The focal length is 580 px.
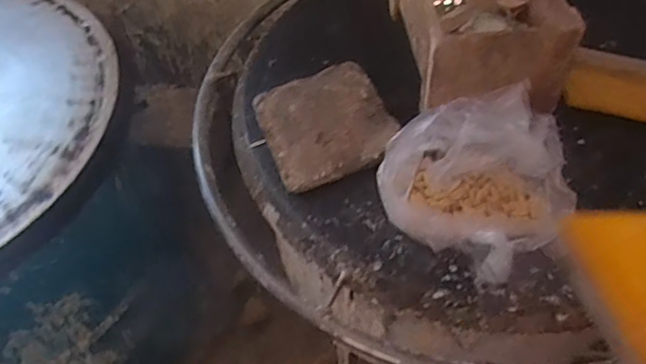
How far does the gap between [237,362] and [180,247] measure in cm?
29.6

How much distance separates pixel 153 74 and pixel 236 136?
31.34 inches

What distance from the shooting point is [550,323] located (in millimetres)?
611

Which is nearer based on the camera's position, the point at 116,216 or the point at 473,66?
the point at 473,66

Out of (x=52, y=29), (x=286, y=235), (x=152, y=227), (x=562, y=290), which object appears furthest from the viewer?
(x=152, y=227)

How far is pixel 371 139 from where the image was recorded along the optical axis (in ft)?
2.325

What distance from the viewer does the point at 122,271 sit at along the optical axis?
1.038 meters

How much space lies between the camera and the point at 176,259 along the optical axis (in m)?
1.334

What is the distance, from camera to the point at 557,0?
0.668 m

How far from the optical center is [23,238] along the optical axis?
0.760 meters

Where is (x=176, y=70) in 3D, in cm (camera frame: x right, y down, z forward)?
(-36.1, -27.4, 143.0)

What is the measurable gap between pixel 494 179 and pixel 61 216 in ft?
1.872

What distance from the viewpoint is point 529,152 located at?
61.6 cm

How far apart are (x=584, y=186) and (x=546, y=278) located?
4.97 inches

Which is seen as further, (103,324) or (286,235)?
(103,324)

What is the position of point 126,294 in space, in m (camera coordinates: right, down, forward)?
(-0.360, 0.206, 1.062)

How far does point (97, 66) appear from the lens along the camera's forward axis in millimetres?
873

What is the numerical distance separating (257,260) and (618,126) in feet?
1.563

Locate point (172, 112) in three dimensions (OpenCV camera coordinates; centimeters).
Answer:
(-36.6, -16.9, 141.0)

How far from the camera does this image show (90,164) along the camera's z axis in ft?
2.588

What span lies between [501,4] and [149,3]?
84.1 cm

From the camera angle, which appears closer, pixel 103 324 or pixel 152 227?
pixel 103 324

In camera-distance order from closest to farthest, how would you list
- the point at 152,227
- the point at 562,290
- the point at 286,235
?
1. the point at 562,290
2. the point at 286,235
3. the point at 152,227
